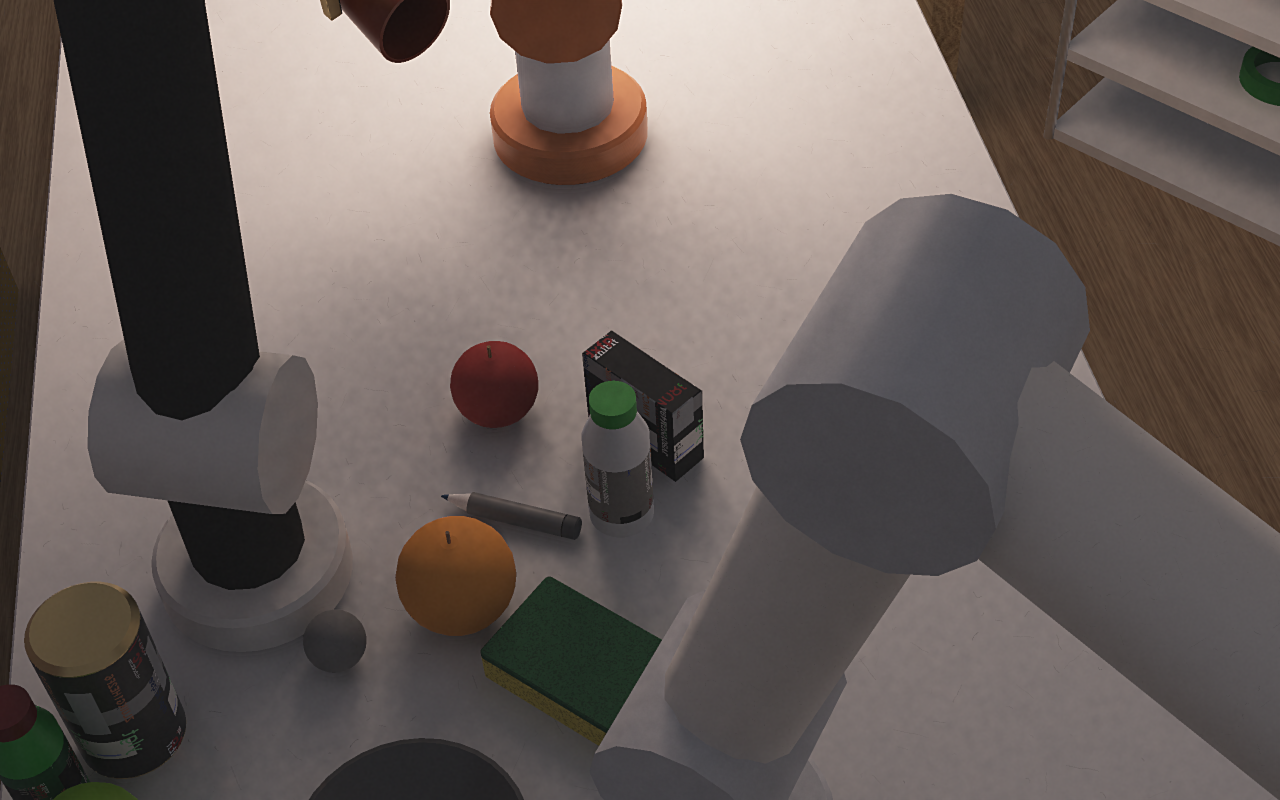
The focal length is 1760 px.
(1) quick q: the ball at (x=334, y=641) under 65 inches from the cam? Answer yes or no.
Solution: yes
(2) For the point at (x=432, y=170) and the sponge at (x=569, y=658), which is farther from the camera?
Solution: the point at (x=432, y=170)
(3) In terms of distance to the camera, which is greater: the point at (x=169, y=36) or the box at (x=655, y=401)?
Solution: the box at (x=655, y=401)
